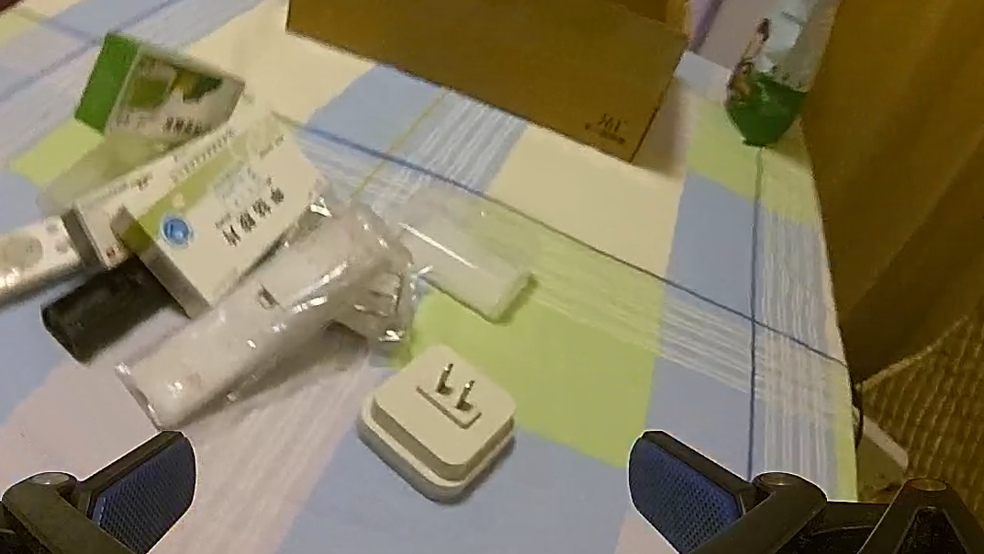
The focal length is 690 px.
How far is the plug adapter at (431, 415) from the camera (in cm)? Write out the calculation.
Physical size ≈ 6.7 cm
Edges: (388, 378), (492, 467)
Size in the image = √((492 - 388)² + (467 - 378)²) = 137 px
Distance from the camera = focal length · physical size / size in the image = 690 · 6.7 / 137 = 33.7 cm
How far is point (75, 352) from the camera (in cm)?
32.0
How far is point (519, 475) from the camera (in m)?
0.334
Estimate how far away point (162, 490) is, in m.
0.109
